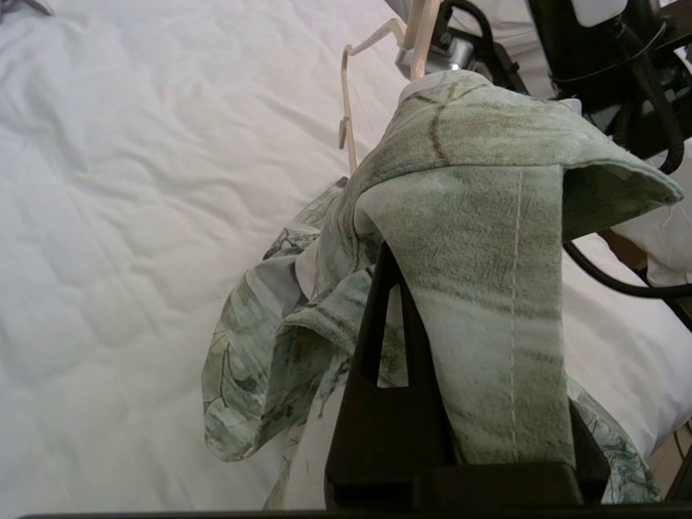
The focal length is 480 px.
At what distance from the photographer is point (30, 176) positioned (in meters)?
0.49

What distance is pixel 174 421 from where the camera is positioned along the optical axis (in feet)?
1.35

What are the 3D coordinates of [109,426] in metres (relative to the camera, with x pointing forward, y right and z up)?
(0.401, -0.193, -0.137)

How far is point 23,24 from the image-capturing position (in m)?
0.58

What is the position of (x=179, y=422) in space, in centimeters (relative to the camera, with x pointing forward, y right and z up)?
(41.3, -14.1, -13.9)

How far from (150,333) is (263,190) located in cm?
19.4

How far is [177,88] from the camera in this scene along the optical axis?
24.12 inches

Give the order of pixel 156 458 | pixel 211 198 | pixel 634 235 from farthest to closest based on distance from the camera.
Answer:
pixel 634 235, pixel 211 198, pixel 156 458

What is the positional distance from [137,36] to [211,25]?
3.65 inches

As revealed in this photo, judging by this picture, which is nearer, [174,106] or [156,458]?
[156,458]

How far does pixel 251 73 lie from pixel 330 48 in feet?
0.38

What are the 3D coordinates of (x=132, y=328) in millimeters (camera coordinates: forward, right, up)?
(444, -192, -62)

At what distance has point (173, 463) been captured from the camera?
0.40 m

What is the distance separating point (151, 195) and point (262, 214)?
115mm

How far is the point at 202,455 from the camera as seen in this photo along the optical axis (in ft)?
1.32

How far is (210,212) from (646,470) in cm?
54.3

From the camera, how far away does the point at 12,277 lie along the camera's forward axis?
443 millimetres

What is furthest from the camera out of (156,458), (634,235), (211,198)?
(634,235)

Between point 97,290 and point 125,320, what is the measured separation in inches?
1.58

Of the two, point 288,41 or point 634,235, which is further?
point 634,235

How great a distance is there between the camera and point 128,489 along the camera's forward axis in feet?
1.24

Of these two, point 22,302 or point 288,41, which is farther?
point 288,41

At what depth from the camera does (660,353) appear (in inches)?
21.45
